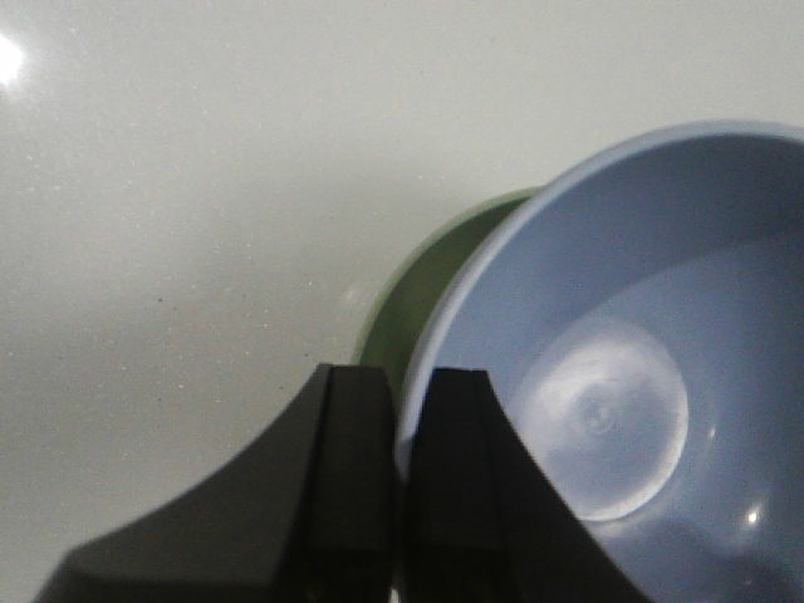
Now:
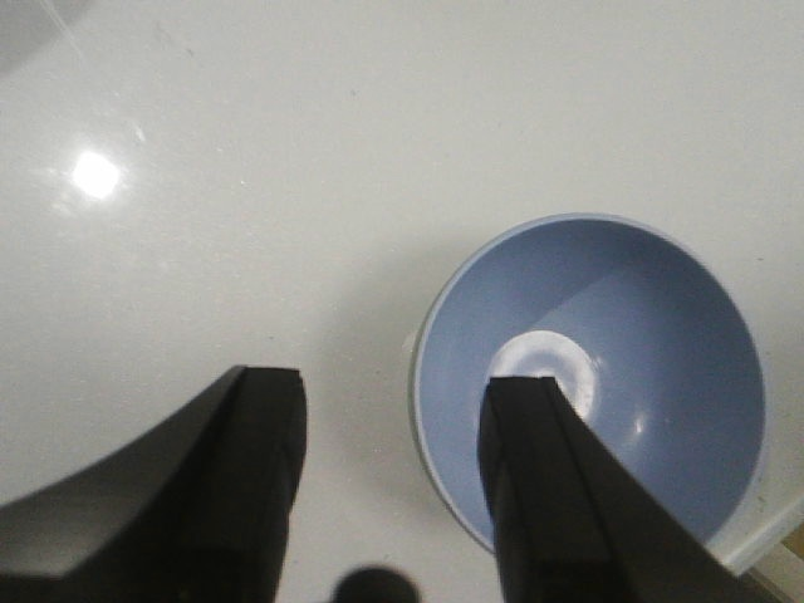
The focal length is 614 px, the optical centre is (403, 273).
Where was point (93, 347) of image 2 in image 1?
out of view
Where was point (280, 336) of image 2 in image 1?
[174, 297]
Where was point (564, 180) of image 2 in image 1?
[563, 119]
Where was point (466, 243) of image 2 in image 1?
[433, 190]
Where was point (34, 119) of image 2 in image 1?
out of view
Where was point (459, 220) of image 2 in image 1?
[426, 159]
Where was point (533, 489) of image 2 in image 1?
on the gripper
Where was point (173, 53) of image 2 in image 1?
out of view
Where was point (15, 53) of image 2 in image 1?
out of view
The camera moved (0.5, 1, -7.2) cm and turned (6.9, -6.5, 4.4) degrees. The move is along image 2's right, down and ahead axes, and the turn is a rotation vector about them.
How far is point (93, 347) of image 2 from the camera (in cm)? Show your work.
Same point in image 1: out of view, so can't triangulate
Depth ≈ 28.5 cm
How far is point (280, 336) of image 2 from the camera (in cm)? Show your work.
Same point in image 1: (174, 297)
Lens distortion: small
Without the rotation = (174, 297) rotated by (-6.9, 6.5, -4.4) degrees = (253, 384)
Disparity in y = 384 − 336 = 48 px
Pixels from centre = 384 − 273 = 111 px
Depth = (focal length × move down − pixels from centre × move ahead) / disparity = (614 × 1 − 111 × (-7.2)) / 48 = (614 − (-799.2)) / 48 = 1413.2 / 48 = 29.4 cm
